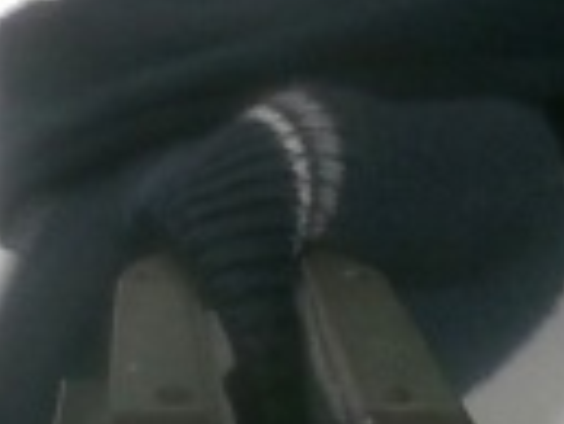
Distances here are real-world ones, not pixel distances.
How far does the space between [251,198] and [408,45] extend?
0.224 feet

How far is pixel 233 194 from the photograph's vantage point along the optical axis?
0.115 metres

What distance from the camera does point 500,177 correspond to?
0.145m

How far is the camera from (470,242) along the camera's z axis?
13.8 cm

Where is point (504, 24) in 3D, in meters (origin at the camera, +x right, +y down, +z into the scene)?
(0.038, -0.033, 0.175)

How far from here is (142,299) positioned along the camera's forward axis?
103mm

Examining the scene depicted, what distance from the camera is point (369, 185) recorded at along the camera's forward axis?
0.121 metres

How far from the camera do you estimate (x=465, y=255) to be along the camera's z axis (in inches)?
5.44

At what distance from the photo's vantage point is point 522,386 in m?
0.237

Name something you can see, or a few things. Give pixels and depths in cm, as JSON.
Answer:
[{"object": "ribbed cuff", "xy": [277, 185], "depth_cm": 11.5}]

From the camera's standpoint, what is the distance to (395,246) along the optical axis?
0.124m

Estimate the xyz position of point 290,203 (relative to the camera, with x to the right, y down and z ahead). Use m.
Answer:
(0.001, -0.001, 0.114)
